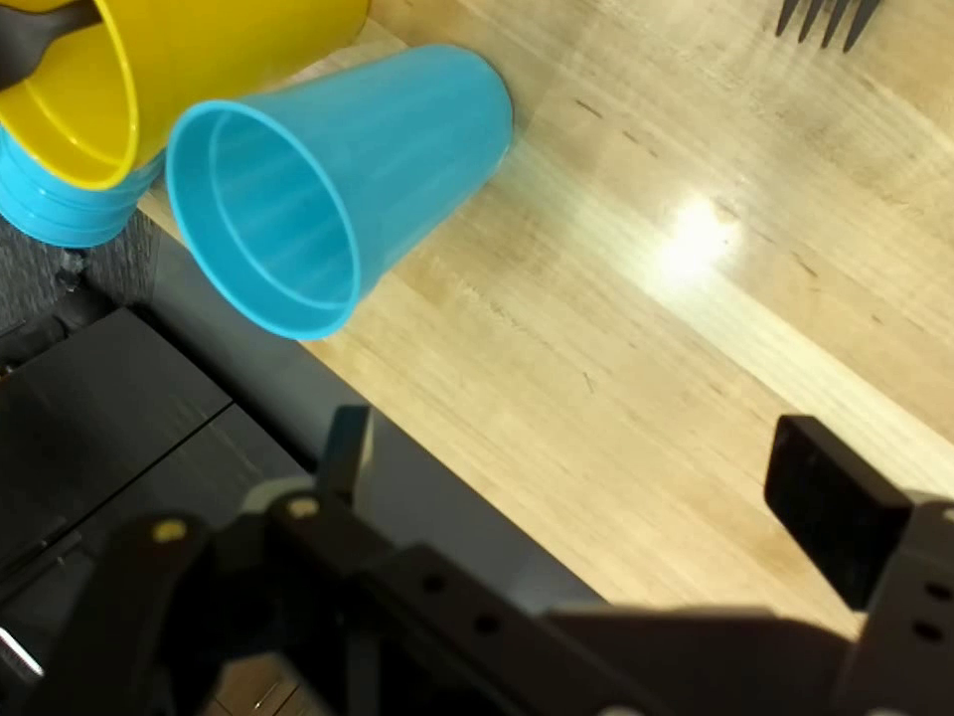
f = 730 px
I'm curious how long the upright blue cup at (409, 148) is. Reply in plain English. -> 0.121 meters.
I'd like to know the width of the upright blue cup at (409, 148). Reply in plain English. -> Probably around 0.064 meters.
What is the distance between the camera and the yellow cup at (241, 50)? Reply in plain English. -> The camera is 0.236 meters from the yellow cup at (241, 50).
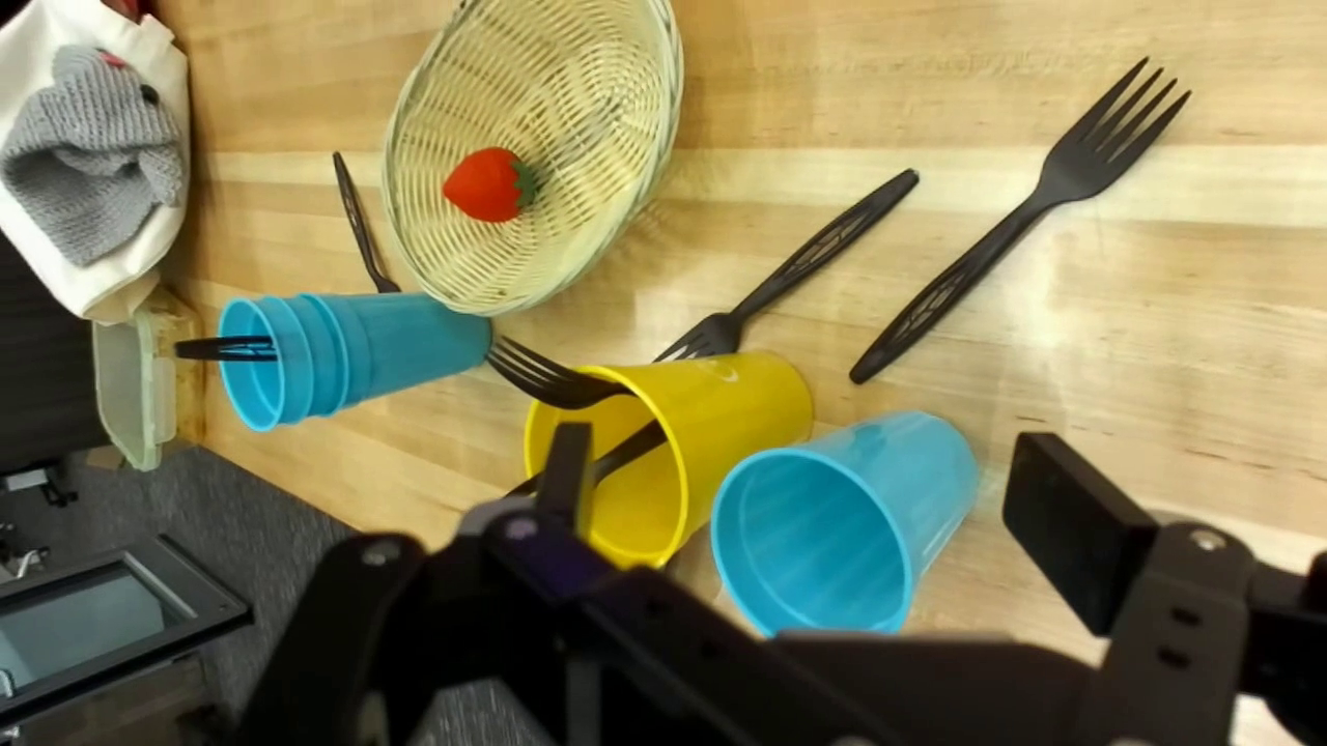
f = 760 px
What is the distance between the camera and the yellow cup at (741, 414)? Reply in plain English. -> The camera is 0.324 meters from the yellow cup at (741, 414).
